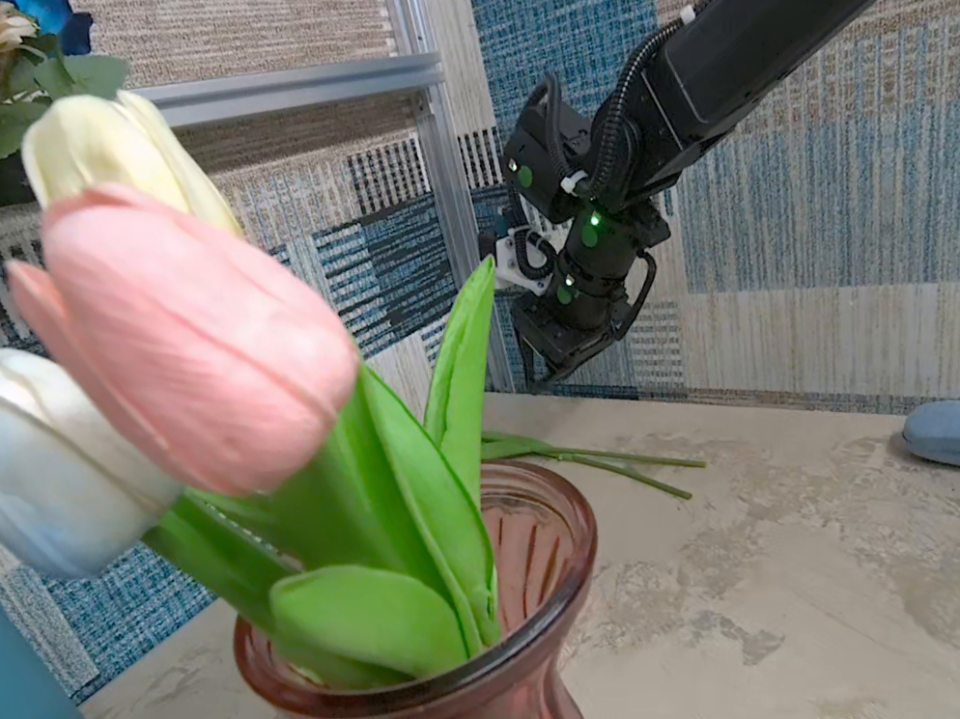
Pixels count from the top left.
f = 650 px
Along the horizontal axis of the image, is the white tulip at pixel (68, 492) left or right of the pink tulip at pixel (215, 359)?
left

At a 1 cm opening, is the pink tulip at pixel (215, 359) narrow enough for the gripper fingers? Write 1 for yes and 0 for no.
0

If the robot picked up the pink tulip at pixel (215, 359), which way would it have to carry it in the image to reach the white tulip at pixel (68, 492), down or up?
down

